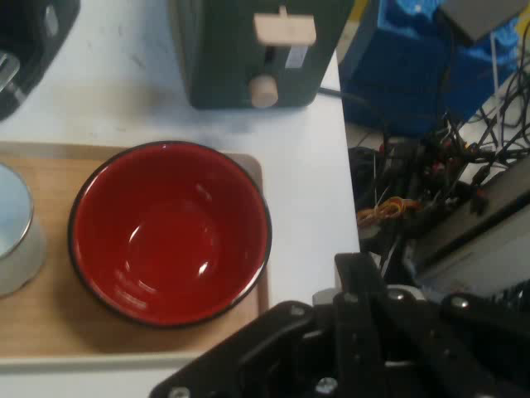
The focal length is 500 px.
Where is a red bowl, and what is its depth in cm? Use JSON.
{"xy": [170, 225], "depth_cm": 44.8}
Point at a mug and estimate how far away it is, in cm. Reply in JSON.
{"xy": [22, 242], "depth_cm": 34.8}
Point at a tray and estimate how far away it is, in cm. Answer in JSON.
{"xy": [52, 318], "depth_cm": 40.2}
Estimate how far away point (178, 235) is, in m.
0.445
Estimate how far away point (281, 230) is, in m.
0.481
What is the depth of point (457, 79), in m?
1.094
